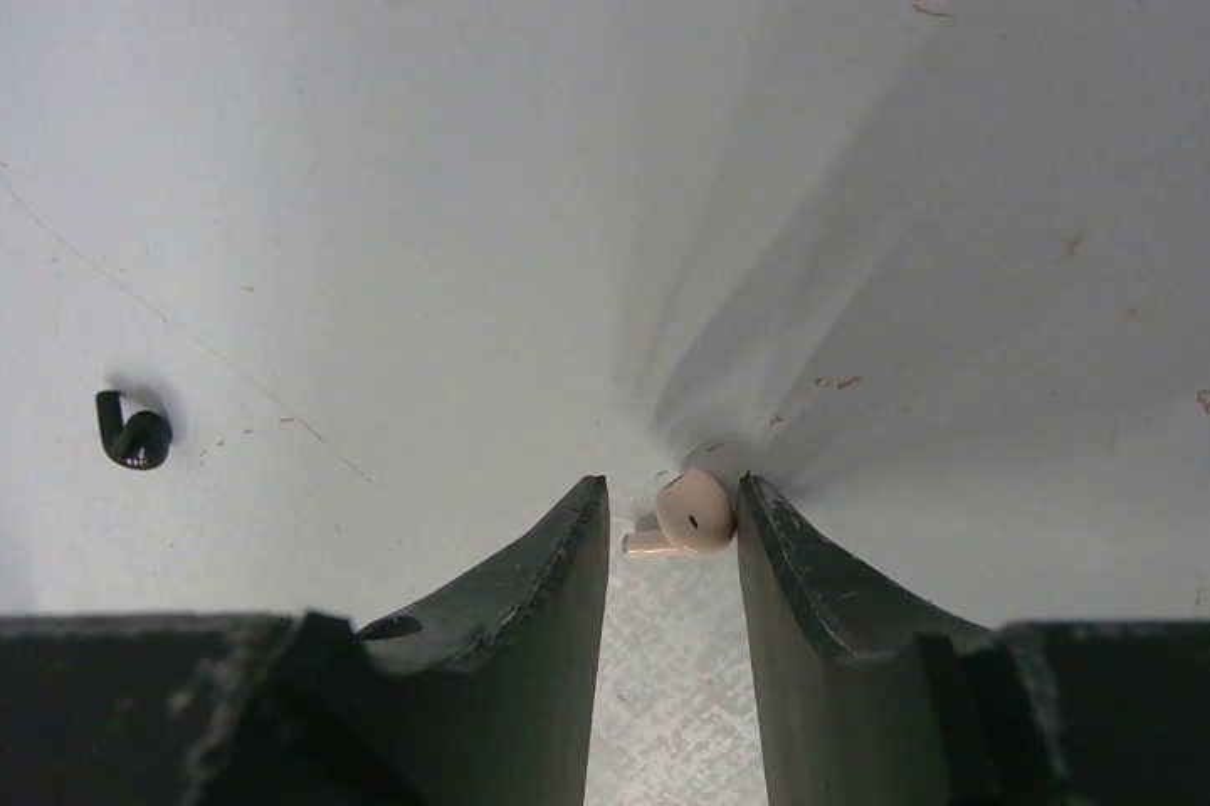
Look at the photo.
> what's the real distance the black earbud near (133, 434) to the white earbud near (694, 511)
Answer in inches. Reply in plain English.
Roughly 7.2 inches.
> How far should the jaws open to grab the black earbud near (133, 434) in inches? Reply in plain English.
Around 1.0 inches, I'd say.
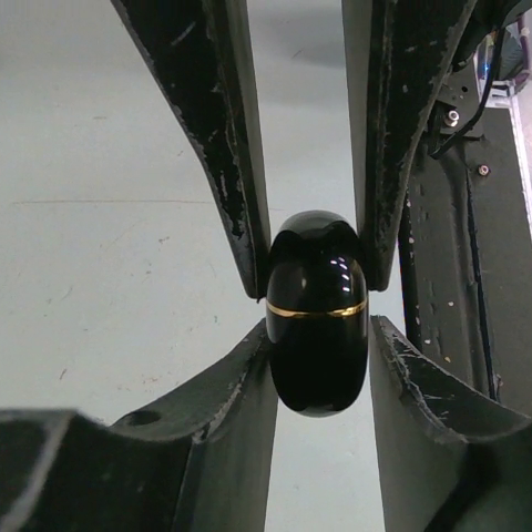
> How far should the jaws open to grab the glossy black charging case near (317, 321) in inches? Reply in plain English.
Around 0.8 inches, I'd say.
